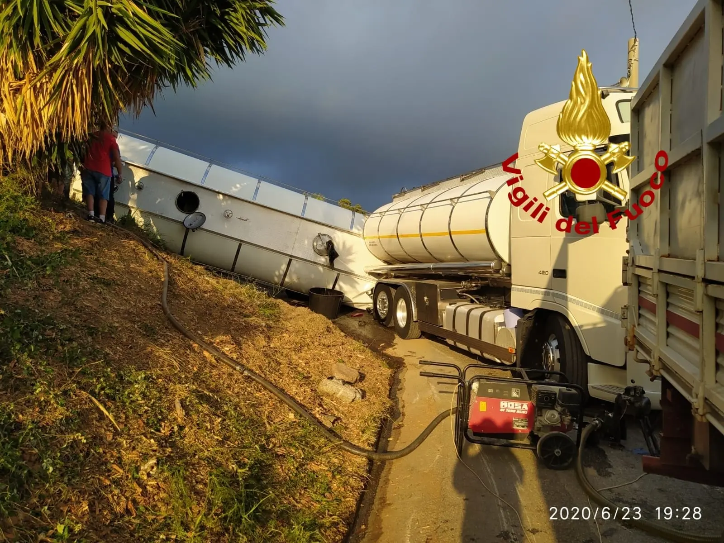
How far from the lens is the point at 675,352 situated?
8.69 ft

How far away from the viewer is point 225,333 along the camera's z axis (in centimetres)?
588

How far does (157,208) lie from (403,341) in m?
6.25

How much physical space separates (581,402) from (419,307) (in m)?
5.17

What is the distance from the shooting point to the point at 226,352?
523 centimetres

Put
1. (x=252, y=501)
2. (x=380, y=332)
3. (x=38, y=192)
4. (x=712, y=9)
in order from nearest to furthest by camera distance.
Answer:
(x=712, y=9)
(x=252, y=501)
(x=38, y=192)
(x=380, y=332)

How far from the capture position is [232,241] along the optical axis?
36.0ft

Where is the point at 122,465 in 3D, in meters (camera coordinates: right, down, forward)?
(-1.46, 1.18, 2.87)

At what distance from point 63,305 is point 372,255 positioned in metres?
8.22

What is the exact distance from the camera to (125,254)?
6590 mm

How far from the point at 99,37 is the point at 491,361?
715 centimetres

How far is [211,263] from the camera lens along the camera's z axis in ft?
36.4

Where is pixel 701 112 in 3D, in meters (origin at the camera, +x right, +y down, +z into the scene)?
(1.67, -0.78, 2.32)

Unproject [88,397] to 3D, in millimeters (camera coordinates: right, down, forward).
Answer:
(-1850, 852, 3186)

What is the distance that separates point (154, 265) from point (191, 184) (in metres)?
4.47

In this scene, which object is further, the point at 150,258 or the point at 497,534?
the point at 150,258

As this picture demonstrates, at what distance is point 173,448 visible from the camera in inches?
126

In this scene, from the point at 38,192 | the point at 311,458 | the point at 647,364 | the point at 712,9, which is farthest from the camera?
the point at 38,192

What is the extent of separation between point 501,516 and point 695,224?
2397mm

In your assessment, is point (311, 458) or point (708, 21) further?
point (311, 458)

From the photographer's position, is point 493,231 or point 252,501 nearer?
point 252,501

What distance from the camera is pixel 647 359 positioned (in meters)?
3.29

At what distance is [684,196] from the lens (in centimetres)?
261
